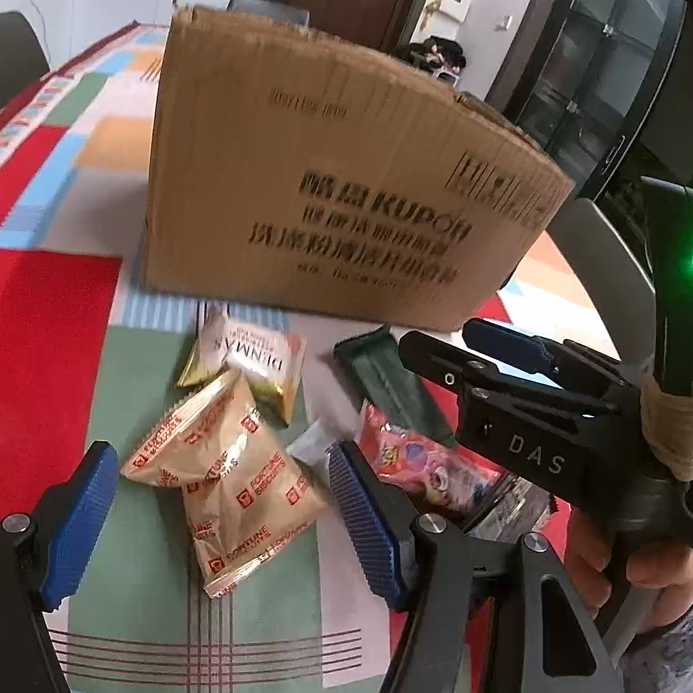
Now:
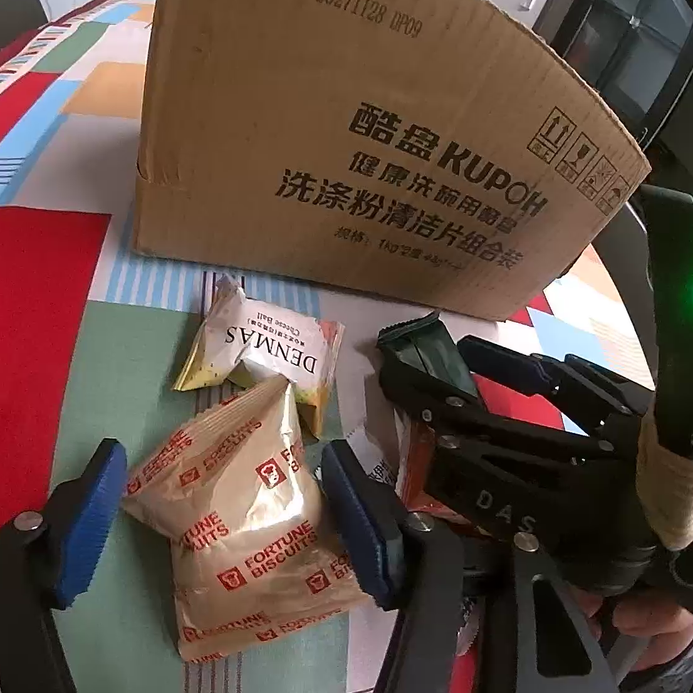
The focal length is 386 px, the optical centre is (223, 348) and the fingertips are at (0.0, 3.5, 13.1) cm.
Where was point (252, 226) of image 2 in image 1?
[232, 266]
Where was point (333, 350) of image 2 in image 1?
[297, 357]
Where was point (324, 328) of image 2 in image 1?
[288, 339]
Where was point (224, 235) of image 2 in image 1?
[212, 273]
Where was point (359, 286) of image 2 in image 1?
[319, 308]
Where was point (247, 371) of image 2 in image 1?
[230, 369]
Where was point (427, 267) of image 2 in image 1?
[374, 290]
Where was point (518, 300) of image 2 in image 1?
[464, 310]
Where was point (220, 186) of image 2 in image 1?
[207, 237]
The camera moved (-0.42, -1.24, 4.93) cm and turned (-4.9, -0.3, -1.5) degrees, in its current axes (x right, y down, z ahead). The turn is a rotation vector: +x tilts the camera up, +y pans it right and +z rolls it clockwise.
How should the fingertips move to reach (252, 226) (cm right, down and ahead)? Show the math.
In image 1: (232, 266)
Lens distortion: small
With the camera's turn undone = (232, 266) rotated by (4.9, 0.3, 1.5) degrees = (237, 231)
Parallax in x = 237 − 252 = -15 px
Pixels from centre = 237 − 223 = 14 px
Depth = (focal length × move right − pixels from centre × move ahead) / parallax = (386 × (-0.42) − 14 × 4.93) / (-15) = (-162.12 − 69.02) / (-15) = -231.14 / (-15) = 15.4 cm
Right of the camera ≈ 1.2 cm
Down from the camera ≈ -5.1 cm
From the fingertips = (right, down, depth) − fingertips = (1.2, -5.1, 15.4) − (0.0, 3.5, 13.1) = (1.2, -8.6, 2.3) cm
Is that point where the fingertips would close? no
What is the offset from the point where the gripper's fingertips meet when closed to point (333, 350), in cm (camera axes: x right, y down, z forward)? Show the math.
In image 1: (297, 357)
Lens distortion: small
With the camera's turn undone = (297, 357) rotated by (4.9, 0.3, 1.5) degrees = (299, 326)
Parallax in x = 299 − 333 = -34 px
Pixels from centre = 299 − 223 = 76 px
Depth = (focal length × move right − pixels from centre × move ahead) / parallax = (386 × (-0.42) − 76 × 4.93) / (-34) = (-162.12 − 374.68) / (-34) = -536.8 / (-34) = 15.8 cm
Right of the camera = (x − centre x) × depth / focal length = (333 − 223) × 15.8 / 386 = 4.5 cm
Down from the camera = (y − centre y) × depth / focal length = (350 − 348) × 15.8 / 386 = 0.1 cm
From the fingertips = (right, down, depth) − fingertips = (4.5, 0.1, 15.8) − (0.0, 3.5, 13.1) = (4.5, -3.4, 2.7) cm
Is that point where the fingertips would close? no
